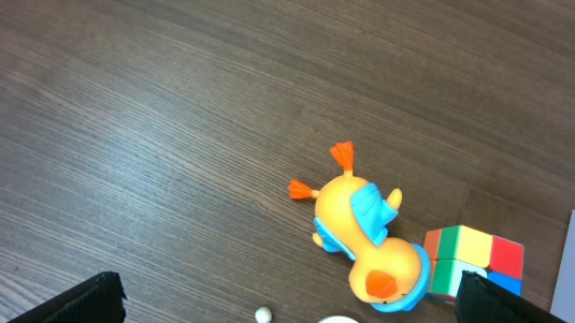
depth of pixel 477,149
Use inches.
12.5 in
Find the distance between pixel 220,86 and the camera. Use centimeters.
30.7 cm
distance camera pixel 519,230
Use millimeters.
298 mm
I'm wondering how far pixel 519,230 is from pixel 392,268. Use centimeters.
15.1 cm
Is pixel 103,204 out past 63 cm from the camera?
no
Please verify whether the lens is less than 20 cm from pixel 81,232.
no
